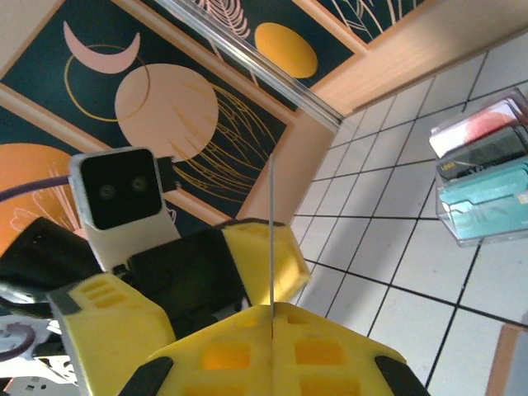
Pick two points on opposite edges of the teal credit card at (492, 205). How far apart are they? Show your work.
Actual size ≈ 6.3 cm
Edge pixels: (481, 172), (502, 232)
Size in pixels = sqrt((502 - 481)^2 + (232 - 172)^2) = 64 px
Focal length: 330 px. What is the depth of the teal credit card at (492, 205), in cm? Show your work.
Depth = focal length * actual size / size in pixels = 330 * 6.3 / 64 = 32.5 cm
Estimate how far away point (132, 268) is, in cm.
18.0
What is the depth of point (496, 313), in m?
0.296
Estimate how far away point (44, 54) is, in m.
0.726
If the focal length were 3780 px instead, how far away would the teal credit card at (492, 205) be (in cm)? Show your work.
Depth = focal length * actual size / size in pixels = 3780 * 6.3 / 64 = 372.1 cm
